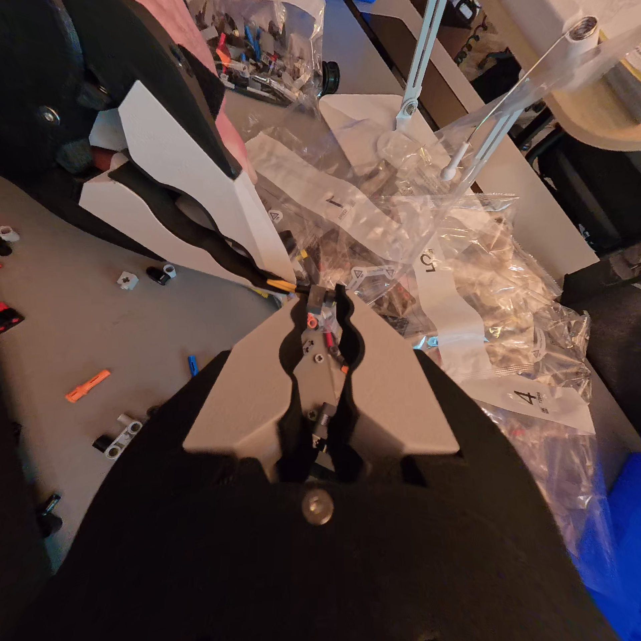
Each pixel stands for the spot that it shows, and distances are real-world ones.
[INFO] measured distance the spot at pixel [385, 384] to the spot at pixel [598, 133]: 21.5 cm
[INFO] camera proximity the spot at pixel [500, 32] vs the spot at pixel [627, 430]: The spot at pixel [500, 32]
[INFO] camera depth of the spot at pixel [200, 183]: 11.2 cm
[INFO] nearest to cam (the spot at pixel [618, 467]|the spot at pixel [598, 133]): The spot at pixel [598, 133]
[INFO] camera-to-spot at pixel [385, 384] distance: 8.0 cm
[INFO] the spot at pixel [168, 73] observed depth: 8.8 cm
